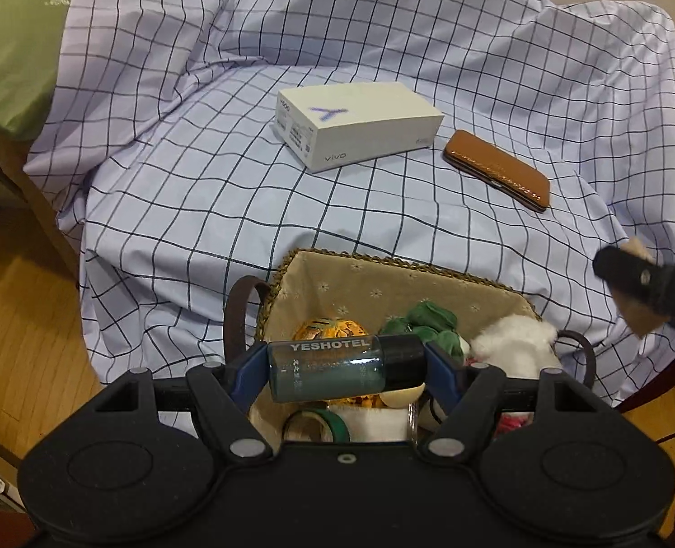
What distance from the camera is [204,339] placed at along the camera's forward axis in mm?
280

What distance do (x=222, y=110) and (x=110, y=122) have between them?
145 millimetres

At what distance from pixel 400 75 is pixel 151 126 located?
15.86 inches

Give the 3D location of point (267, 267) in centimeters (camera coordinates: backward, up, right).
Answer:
(-27.1, 0.5, -5.7)

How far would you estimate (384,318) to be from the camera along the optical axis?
29.6 centimetres

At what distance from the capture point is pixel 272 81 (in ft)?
1.429

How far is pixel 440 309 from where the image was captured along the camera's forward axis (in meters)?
0.265

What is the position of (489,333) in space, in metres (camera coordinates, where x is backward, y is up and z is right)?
(-0.231, -0.045, 0.113)

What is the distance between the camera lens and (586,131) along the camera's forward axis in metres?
0.423

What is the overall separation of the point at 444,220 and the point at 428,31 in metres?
0.373

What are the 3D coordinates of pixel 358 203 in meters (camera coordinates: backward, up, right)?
(-0.306, 0.065, 0.020)

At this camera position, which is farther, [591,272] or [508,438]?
[591,272]

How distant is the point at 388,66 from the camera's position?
492 millimetres

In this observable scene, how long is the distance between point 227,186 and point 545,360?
31.2 centimetres

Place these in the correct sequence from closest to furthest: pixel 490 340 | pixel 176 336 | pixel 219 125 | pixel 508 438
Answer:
pixel 508 438 → pixel 490 340 → pixel 176 336 → pixel 219 125

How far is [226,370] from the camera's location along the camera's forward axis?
11.0 cm

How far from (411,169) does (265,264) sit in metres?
0.202

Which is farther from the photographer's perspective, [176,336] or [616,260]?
[176,336]

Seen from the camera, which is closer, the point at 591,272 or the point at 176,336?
the point at 176,336

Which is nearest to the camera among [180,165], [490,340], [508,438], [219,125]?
[508,438]

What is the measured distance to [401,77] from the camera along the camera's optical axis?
49.8 centimetres

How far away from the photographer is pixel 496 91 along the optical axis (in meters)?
0.461

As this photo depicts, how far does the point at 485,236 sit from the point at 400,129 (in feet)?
0.494
